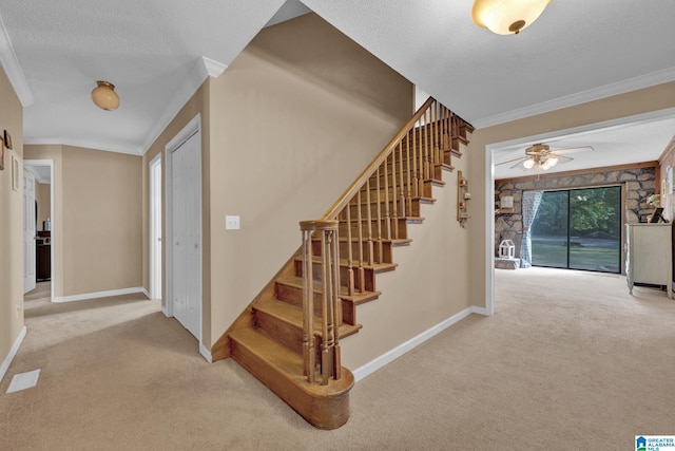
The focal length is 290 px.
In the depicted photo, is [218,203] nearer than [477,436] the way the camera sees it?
No

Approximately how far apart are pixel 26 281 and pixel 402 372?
20.1 ft

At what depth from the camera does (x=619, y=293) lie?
4.63 metres

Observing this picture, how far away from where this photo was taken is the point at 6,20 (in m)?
1.78

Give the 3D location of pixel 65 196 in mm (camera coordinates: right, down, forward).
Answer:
(-3887, -408, 4152)

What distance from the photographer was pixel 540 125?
121 inches

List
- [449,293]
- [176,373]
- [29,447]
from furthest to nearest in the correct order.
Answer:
1. [449,293]
2. [176,373]
3. [29,447]

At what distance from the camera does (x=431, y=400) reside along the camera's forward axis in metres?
1.79

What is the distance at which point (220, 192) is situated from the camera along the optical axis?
7.51 feet

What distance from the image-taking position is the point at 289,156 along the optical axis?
2.77 meters

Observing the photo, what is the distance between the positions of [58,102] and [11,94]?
58cm

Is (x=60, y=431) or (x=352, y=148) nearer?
(x=60, y=431)

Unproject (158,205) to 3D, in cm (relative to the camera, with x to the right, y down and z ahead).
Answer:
(-258, -29, 420)

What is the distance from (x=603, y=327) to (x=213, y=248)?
3.94 metres

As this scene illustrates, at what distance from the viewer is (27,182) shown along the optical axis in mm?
4883

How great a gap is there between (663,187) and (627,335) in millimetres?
4248

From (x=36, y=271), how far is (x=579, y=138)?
9.99 m

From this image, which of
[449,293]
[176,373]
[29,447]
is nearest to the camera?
[29,447]

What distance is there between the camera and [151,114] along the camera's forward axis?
128 inches

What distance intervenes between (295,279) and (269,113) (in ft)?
5.00

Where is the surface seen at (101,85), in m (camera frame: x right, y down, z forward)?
(-2.05, -1.22, 2.52)

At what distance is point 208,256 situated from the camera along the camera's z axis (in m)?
2.27

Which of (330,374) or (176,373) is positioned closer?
(330,374)
